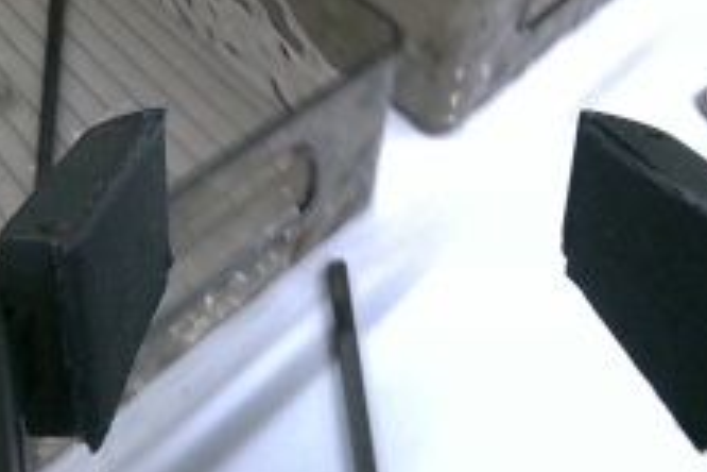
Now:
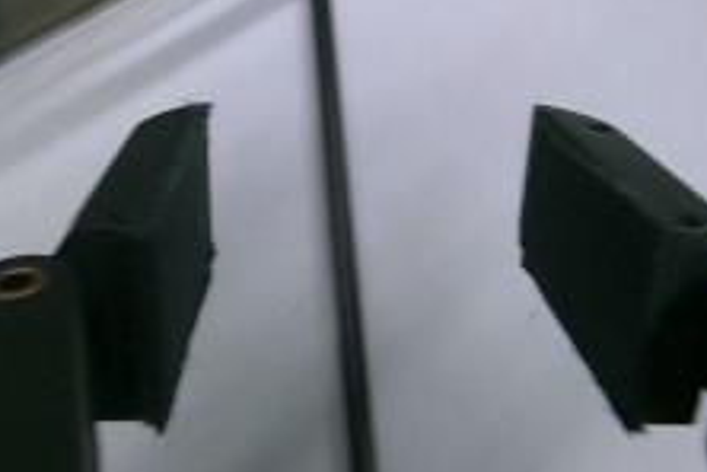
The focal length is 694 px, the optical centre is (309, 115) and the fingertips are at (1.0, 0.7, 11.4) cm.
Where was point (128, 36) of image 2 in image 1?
[165, 428]
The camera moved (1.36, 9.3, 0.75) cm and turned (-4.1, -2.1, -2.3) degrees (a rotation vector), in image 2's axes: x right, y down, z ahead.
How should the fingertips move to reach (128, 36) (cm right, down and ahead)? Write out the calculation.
Same point in image 1: (165, 428)
Lens distortion: small
Without the rotation = (165, 428) rotated by (4.1, 2.1, 2.3) degrees = (184, 363)
Shift in y = 363 - 36 = 327 px
Pixels from centre = 363 - 115 = 248 px
Depth = (focal length · move down - pixels from centre · move ahead) / shift = (694 · 9.3 - 248 · 0.75) / 327 = (6454.2 - 186) / 327 = 6268.2 / 327 = 19.2 cm
Right of the camera = (x - centre x) · depth / focal length = (128 - 309) · 19.2 / 694 = -5.0 cm
Down from the camera = (y - centre y) · depth / focal length = (36 - 115) · 19.2 / 694 = -2.2 cm
Offset = (right, down, depth) - fingertips = (-5.0, -2.2, 19.2) - (1.0, 0.7, 11.4) = (-6.0, -2.9, 7.8) cm
Is that point where the fingertips would close? no
